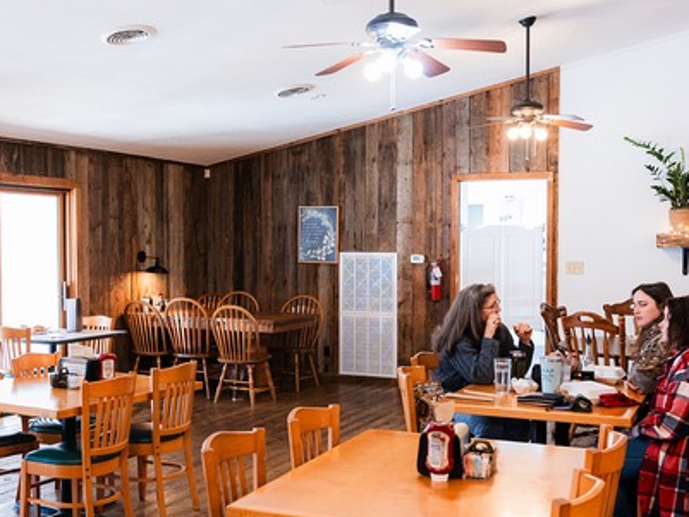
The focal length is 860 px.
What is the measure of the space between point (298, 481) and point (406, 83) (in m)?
5.75

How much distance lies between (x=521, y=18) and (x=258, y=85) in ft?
6.75

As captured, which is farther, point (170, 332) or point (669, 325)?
point (170, 332)

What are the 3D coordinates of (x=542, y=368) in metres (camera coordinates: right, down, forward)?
(0.94, 0.53, 4.16)

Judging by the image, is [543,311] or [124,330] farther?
[124,330]

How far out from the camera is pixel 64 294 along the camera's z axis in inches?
315

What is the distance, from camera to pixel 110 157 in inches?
333

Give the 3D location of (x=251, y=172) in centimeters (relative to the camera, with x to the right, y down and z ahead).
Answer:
(-107, -99, 991)

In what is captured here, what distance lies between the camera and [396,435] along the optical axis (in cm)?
323

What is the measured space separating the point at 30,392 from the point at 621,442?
10.0ft

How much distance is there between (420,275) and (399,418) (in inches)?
85.4

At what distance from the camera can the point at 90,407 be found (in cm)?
398

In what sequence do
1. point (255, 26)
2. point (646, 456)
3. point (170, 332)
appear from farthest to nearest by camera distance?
point (170, 332) → point (255, 26) → point (646, 456)

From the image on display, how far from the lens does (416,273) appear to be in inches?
358

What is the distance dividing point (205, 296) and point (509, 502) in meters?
7.24

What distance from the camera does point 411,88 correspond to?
8.13 m

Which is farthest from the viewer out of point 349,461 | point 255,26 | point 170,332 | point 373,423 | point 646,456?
point 170,332

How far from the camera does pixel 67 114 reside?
677 cm

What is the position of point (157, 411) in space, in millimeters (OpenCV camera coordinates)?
(-958, 782, 4342)

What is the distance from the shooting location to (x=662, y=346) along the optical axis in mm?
4365

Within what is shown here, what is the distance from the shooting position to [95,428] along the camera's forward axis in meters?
4.02

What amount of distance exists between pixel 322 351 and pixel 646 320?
5.26m
